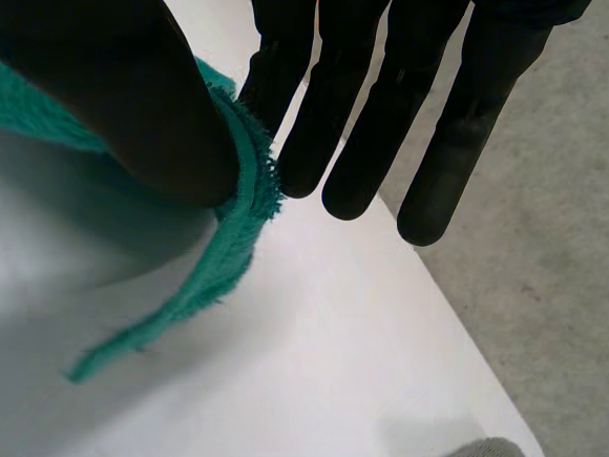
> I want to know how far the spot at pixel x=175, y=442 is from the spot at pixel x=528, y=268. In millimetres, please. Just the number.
541
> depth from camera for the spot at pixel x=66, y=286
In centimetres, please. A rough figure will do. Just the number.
21
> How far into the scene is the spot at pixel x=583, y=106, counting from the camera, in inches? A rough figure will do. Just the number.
21
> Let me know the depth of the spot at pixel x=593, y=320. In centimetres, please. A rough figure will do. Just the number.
56
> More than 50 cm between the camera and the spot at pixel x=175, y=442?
Nope
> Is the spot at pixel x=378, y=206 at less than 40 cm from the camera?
Nope
